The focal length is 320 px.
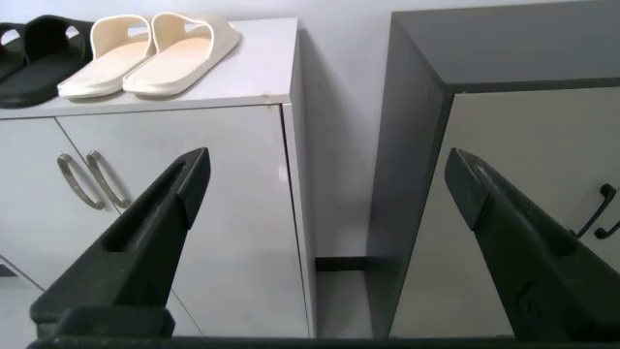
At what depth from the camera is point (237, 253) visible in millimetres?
638

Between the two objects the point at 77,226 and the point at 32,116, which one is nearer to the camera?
the point at 32,116

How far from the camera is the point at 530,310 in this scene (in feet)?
0.255

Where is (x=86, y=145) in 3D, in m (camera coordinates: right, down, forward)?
(-0.306, -0.037, 0.432)

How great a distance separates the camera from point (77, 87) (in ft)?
1.221

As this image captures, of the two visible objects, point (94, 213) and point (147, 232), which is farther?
point (94, 213)

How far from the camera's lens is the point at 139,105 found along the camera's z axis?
0.385m

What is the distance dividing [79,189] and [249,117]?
314 millimetres

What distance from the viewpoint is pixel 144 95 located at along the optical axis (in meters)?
0.391

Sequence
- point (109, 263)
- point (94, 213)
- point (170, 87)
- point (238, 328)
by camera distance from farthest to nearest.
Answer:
point (238, 328) > point (94, 213) > point (170, 87) > point (109, 263)

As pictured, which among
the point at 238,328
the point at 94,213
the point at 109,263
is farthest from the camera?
the point at 238,328

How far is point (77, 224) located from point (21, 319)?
2.204 ft

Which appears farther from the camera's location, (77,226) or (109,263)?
(77,226)

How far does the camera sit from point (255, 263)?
26.31 inches

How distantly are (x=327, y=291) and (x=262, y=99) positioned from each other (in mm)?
834

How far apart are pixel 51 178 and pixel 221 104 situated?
0.316 m

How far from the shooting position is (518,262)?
0.269 ft

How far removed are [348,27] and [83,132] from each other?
1.609ft

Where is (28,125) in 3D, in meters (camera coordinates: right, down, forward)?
(-0.364, -0.061, 0.407)

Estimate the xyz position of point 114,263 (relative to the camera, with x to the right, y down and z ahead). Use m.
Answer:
(-0.044, 0.021, 0.071)

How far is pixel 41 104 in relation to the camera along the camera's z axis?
0.393 meters

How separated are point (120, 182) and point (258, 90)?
0.905 ft

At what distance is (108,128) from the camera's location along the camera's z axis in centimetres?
41.0
